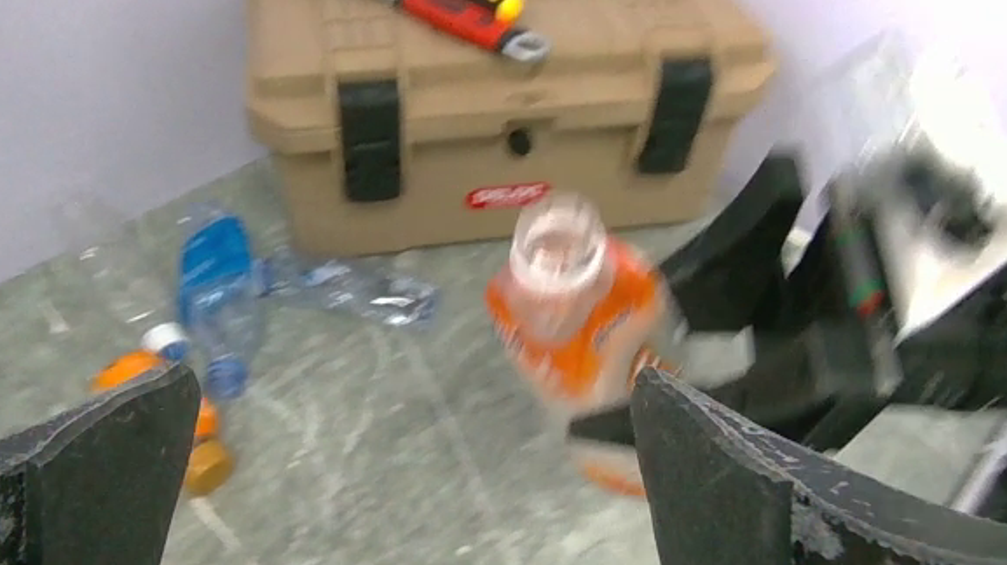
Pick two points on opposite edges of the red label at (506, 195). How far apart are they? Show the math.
Actual size ≈ 7.4 cm
Edges: (466, 198), (544, 193)
Size in the image = sqrt((544 - 466)^2 + (198 - 193)^2) = 78 px
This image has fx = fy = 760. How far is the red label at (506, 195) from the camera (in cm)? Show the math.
Depth = focal length * actual size / size in the image = 760 * 7.4 / 78 = 72.1 cm
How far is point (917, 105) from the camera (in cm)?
19.3
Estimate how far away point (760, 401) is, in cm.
25.2
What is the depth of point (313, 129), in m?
0.576
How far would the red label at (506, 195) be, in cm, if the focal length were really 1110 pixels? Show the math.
Depth = focal length * actual size / size in the image = 1110 * 7.4 / 78 = 105.3 cm
